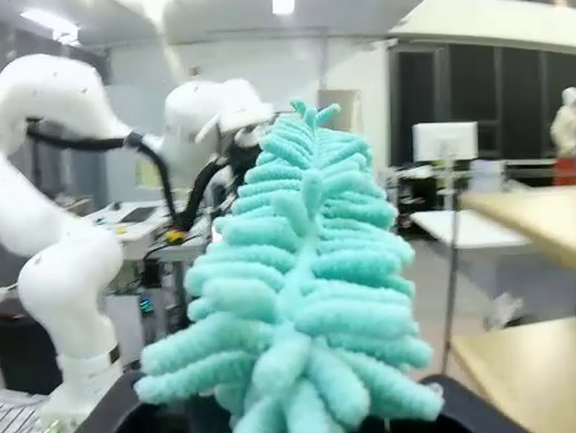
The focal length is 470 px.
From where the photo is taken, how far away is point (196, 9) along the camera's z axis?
171.66 inches

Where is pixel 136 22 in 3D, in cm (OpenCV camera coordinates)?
(-159.0, -200.9, 445.4)

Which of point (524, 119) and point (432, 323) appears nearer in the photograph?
point (432, 323)

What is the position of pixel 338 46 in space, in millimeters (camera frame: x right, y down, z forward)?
(633, -2103, 5551)

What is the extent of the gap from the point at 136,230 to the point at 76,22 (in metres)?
3.178

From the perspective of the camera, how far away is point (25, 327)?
189.0cm

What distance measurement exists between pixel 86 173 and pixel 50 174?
0.622 metres

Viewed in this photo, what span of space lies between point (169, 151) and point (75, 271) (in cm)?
27.5

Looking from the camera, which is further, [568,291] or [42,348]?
[568,291]

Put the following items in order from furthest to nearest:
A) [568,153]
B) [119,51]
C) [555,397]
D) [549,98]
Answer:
[549,98] > [119,51] > [568,153] > [555,397]

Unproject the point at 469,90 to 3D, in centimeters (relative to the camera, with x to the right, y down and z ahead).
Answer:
(248.7, -170.2, 594.9)

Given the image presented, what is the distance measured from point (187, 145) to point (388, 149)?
17.868 feet

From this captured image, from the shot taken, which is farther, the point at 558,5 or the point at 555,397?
the point at 558,5

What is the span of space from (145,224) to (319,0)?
2926 mm

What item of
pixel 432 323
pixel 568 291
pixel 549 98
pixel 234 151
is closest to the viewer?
pixel 234 151

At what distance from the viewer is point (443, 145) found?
4.926m

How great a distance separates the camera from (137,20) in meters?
4.398

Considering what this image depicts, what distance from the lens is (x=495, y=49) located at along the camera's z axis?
19.022 ft

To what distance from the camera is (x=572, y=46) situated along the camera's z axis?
532.4 centimetres

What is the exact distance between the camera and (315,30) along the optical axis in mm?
5421

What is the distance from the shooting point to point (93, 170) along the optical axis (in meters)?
5.220

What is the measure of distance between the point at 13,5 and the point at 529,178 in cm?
662.9

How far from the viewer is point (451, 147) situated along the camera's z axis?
4915 millimetres
